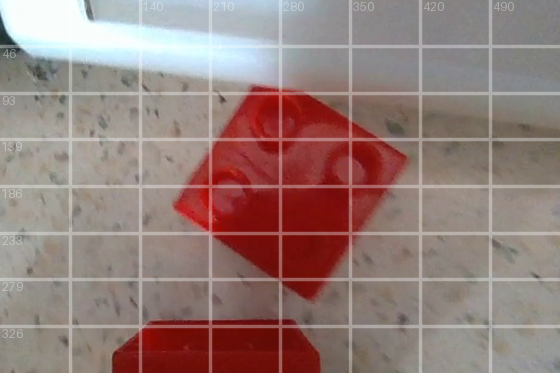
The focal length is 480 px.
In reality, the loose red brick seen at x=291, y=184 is 31 mm wide.
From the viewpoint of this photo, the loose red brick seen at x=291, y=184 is 87 mm away.
